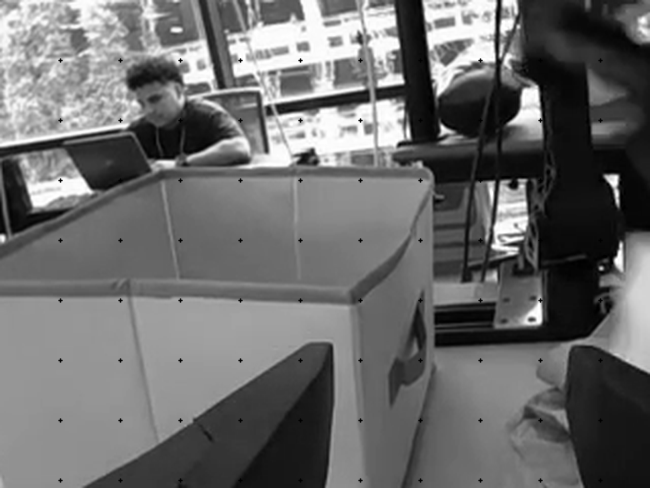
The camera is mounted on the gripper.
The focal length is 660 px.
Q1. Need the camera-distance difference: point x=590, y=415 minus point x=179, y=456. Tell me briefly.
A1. 2.1cm.

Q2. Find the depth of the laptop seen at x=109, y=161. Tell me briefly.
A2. 261.7cm from the camera.

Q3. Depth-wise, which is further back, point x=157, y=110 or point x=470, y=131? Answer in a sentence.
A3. I think point x=157, y=110.

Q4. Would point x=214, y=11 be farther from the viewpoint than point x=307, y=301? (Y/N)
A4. Y.

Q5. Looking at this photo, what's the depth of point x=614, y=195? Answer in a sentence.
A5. I'd say 63.3cm.

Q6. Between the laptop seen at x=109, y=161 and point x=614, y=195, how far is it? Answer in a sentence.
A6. They're about 229.3cm apart.

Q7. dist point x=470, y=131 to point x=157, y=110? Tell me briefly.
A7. About 199.4cm.

